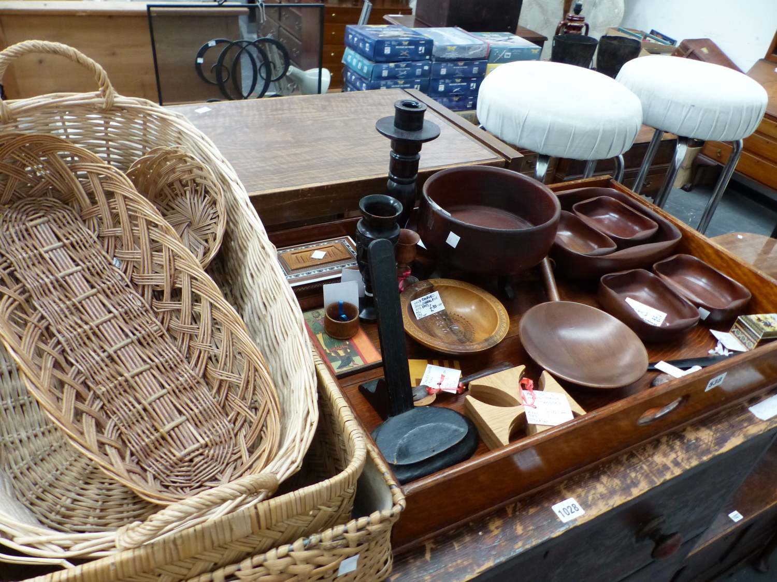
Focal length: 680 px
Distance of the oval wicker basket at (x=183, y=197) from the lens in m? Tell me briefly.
1.125 m or so.
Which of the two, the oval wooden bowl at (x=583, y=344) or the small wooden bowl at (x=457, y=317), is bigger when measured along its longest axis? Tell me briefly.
I'd go with the oval wooden bowl.
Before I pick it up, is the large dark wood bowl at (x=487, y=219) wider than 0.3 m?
No
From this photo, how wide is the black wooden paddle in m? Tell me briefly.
I'd estimate 0.117 m.
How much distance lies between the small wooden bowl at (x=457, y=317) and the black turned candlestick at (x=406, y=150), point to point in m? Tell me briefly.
approx 0.275 m
